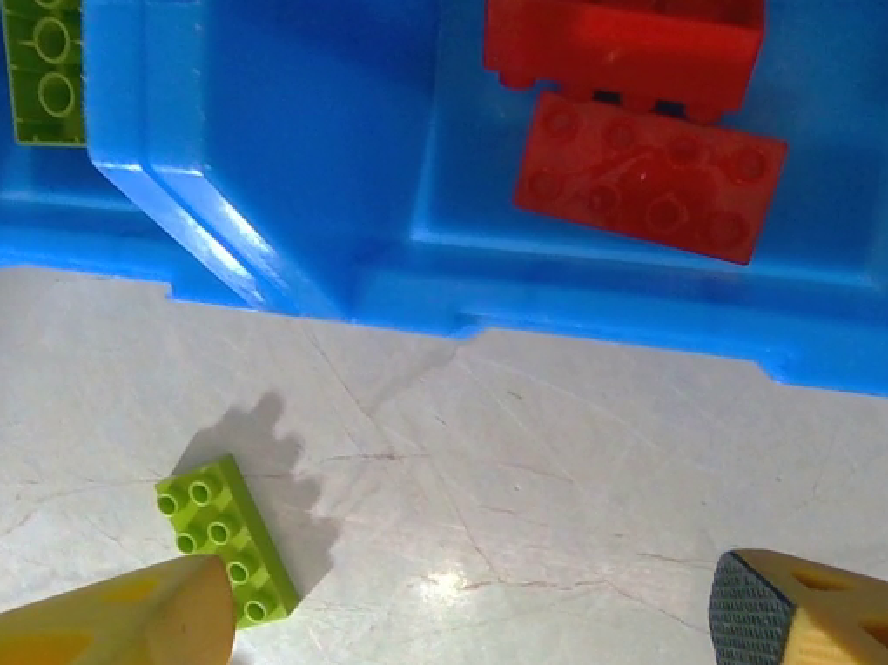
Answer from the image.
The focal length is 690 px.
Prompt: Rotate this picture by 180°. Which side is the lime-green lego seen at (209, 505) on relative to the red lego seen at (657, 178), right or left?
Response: right

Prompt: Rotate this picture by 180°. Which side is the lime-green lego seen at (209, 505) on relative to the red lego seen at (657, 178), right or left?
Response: right

